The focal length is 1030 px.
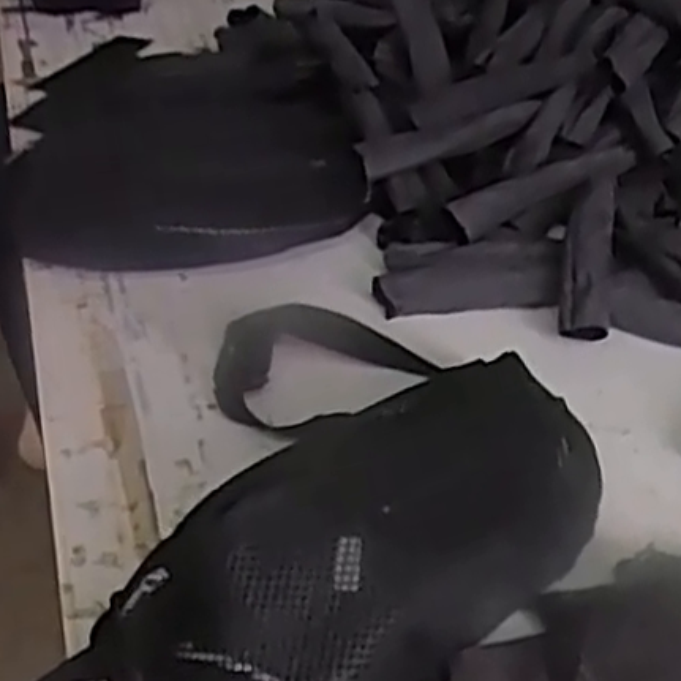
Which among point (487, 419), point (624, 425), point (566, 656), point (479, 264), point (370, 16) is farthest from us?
point (370, 16)

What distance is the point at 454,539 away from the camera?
49.4cm

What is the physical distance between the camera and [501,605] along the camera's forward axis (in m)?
0.489

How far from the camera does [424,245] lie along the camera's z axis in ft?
2.530

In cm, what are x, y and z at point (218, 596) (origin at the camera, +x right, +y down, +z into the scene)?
(-5.1, 10.8, 45.8)

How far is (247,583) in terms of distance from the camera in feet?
1.503

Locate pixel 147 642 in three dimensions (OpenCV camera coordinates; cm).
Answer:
(-8.1, 12.8, 46.4)

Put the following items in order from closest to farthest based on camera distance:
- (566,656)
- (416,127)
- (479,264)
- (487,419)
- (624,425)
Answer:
(566,656)
(487,419)
(624,425)
(479,264)
(416,127)

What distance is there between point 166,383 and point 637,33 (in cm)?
44.0

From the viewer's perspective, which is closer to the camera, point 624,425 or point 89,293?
point 624,425

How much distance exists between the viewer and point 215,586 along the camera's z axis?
0.460m

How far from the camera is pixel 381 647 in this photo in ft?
1.486

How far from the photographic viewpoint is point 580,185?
0.787 meters

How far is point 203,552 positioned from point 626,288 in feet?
1.241

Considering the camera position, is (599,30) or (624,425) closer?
(624,425)

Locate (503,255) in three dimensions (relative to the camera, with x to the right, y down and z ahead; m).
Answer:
(0.119, -0.062, 0.747)

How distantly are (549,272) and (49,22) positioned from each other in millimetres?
765

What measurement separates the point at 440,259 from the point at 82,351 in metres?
0.257

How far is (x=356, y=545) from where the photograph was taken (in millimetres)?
460

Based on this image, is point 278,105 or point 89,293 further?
point 278,105

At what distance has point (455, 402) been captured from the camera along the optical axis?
581mm

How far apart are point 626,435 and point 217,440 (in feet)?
0.807

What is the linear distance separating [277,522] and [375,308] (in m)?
0.286
